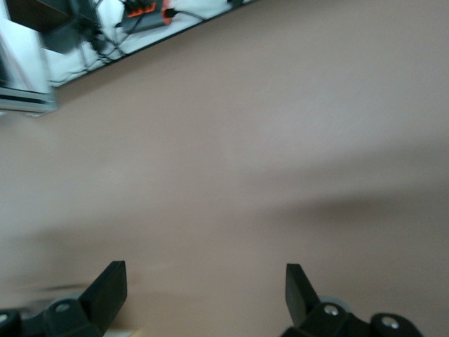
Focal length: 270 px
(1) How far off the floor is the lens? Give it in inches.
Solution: Approximately 18.0 inches
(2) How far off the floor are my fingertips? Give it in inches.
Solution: Approximately 12.4 inches
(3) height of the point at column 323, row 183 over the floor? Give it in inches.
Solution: Approximately 0.0 inches
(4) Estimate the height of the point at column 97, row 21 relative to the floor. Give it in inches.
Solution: Approximately 0.6 inches
